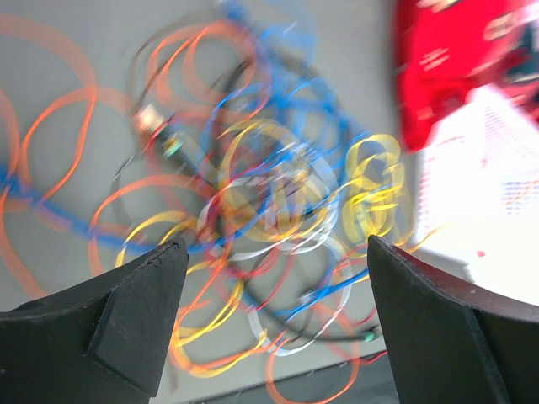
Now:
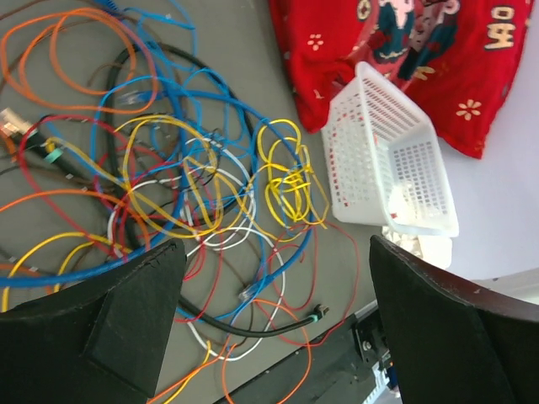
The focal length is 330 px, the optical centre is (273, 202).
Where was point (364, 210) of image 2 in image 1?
[448, 244]
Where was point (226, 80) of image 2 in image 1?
[336, 89]
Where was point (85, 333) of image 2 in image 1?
on the gripper
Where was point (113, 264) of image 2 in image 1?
[200, 247]
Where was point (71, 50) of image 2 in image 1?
[204, 58]
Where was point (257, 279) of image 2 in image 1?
[320, 286]
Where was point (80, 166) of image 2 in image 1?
[193, 158]
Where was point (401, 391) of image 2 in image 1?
on the gripper
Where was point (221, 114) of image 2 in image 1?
[323, 123]
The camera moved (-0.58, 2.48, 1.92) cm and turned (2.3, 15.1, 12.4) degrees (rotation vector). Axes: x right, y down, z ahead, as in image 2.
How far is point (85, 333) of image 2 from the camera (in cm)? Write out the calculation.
Same point in image 1: it moves with the camera, so can't triangulate
Estimated depth ≈ 7.3 cm
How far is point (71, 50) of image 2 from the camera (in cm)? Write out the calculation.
Same point in image 1: (204, 58)
Lens distortion: small
Without the rotation = (204, 58) rotated by (-2.3, -15.1, -12.4) degrees = (76, 88)
Shift in y = 88 − 50 = 38 px
Pixels from centre = 88 − 202 = -114 px
Depth = (focal length × move down − pixels from centre × move ahead) / shift = (330 × 2.48 − (-114) × 1.92) / 38 = (818.4 − (-218.88)) / 38 = 1037.28 / 38 = 27.3 cm
